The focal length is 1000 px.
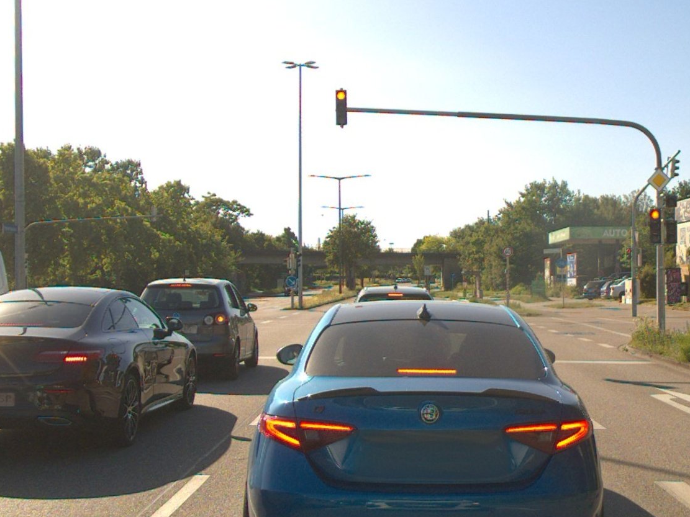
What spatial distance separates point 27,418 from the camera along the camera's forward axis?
28.2 ft

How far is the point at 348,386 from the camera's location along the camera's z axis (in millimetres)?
4734

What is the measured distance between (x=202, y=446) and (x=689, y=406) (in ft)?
22.4

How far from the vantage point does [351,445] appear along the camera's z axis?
4615 mm

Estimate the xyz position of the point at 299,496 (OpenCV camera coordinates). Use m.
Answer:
(-0.20, 1.03, 4.56)

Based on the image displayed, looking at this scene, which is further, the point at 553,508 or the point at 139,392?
the point at 139,392

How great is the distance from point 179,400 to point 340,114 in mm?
13395

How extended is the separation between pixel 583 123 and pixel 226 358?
12311 millimetres

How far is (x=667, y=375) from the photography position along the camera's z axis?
57.9ft

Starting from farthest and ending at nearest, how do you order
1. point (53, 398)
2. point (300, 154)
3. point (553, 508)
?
point (300, 154) → point (53, 398) → point (553, 508)

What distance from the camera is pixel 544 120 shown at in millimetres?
24557

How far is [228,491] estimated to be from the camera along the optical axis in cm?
746

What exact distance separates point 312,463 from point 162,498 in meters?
2.92

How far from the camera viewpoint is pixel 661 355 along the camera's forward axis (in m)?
21.0

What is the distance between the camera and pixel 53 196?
7351 centimetres

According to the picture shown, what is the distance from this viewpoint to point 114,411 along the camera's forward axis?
906 cm

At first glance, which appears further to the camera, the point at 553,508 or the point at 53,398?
the point at 53,398

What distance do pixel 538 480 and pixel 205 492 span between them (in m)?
3.49

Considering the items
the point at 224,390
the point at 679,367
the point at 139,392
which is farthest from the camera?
the point at 679,367

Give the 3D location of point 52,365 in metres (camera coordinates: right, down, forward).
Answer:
(-2.47, 0.87, 8.70)

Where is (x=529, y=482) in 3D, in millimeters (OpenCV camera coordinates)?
(842, 975, 4509)

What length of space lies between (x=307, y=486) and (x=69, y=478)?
4176mm
